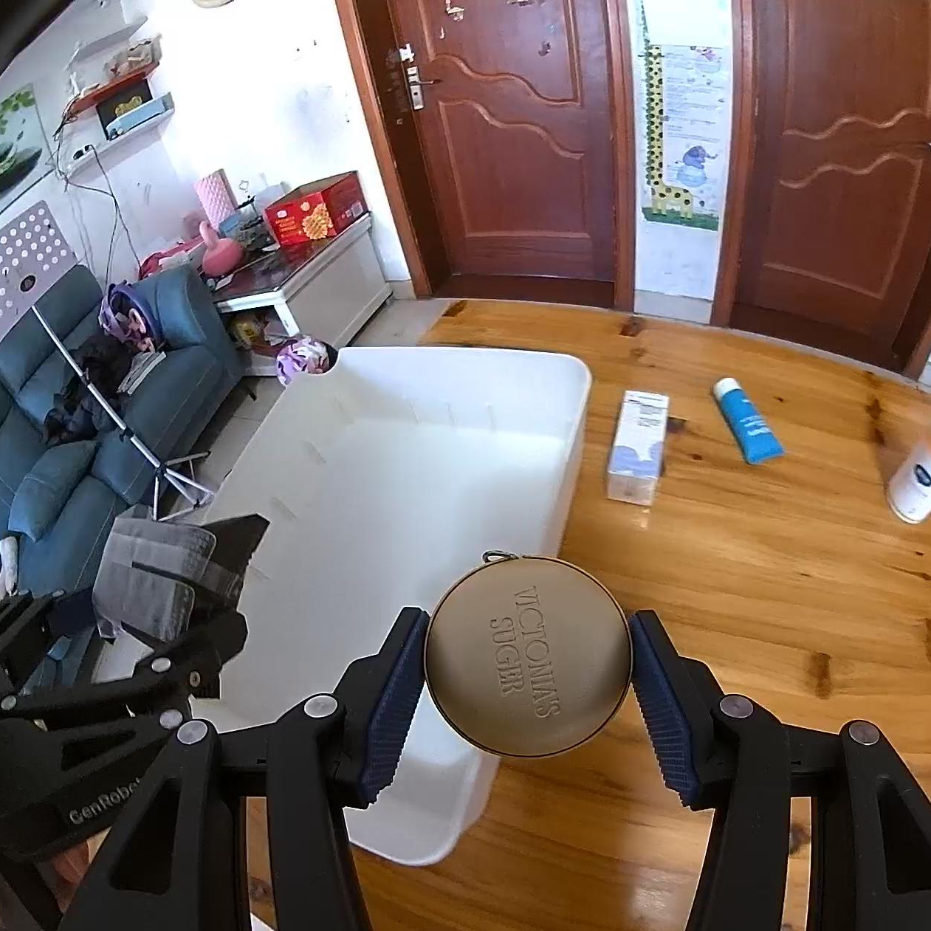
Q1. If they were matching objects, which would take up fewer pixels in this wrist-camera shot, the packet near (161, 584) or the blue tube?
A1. the blue tube

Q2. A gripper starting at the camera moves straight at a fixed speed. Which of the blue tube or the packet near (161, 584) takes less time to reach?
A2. the packet

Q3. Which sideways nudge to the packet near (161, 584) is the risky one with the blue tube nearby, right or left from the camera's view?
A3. right

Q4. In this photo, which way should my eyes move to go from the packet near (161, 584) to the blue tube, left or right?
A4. right

